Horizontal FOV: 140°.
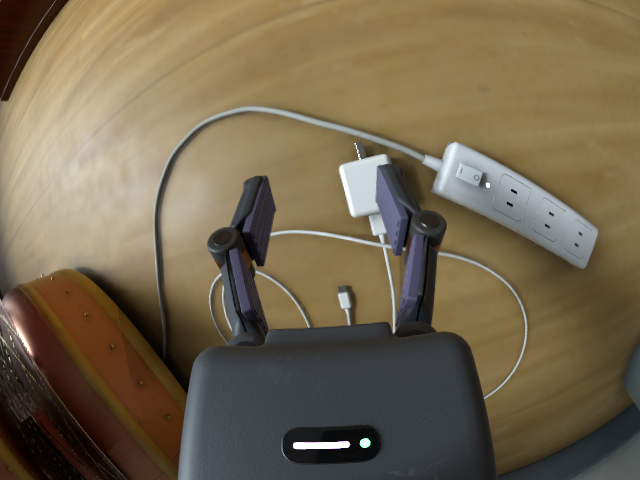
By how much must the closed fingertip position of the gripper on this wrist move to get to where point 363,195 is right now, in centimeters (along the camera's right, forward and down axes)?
(3.4, 8.2, -1.7)

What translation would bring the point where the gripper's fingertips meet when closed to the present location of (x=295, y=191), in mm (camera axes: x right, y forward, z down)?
(-26, 119, -27)

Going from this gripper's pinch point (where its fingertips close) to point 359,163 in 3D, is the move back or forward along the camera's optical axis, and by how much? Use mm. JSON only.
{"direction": "forward", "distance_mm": 77}

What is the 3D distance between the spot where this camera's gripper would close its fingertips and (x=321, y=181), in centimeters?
11.8

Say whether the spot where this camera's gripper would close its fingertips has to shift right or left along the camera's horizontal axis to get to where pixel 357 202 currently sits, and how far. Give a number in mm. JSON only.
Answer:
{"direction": "right", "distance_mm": 29}

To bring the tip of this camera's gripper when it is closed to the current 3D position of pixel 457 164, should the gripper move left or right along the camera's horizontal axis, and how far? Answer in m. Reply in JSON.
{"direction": "right", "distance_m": 0.114}

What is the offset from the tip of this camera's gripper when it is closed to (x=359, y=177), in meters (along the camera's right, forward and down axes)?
(0.031, 0.079, -0.032)

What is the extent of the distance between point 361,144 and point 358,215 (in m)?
0.06

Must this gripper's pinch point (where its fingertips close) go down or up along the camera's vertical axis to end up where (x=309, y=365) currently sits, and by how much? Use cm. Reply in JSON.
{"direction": "down", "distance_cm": 4.8}

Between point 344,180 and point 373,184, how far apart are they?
2.5cm

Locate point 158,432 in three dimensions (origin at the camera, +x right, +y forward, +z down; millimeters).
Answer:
(-219, 241, 262)

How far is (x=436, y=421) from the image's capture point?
40 millimetres

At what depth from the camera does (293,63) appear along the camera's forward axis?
22.8cm

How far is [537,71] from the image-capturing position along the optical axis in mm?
175

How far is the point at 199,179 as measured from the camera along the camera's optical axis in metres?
0.27

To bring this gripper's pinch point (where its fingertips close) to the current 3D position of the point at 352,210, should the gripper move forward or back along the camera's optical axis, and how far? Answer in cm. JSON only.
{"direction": "forward", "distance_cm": 8.6}

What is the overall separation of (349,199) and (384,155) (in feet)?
0.16

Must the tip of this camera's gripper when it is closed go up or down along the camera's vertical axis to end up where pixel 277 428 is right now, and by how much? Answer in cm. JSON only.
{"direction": "down", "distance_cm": 5.8}

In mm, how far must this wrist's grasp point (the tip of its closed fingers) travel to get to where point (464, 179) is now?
133

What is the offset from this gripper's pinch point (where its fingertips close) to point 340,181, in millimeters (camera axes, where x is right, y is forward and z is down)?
(17, 109, -35)
